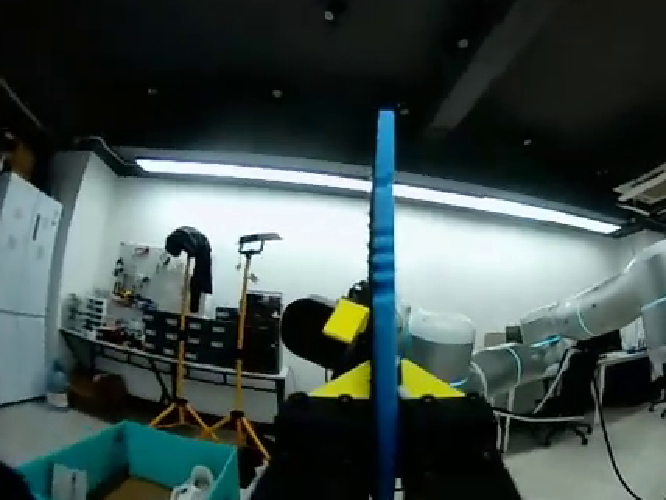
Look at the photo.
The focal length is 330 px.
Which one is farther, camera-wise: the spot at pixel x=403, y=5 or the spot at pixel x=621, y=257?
the spot at pixel x=621, y=257

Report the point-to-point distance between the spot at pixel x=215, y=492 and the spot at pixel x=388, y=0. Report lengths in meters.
2.81 m

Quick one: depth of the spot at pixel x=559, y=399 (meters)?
2.31 m

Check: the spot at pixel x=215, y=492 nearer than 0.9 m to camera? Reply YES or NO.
YES

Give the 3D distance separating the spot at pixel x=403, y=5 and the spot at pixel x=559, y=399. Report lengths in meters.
3.72 m

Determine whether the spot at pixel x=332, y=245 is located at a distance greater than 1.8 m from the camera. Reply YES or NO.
YES

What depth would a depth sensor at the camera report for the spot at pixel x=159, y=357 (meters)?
2.39 m

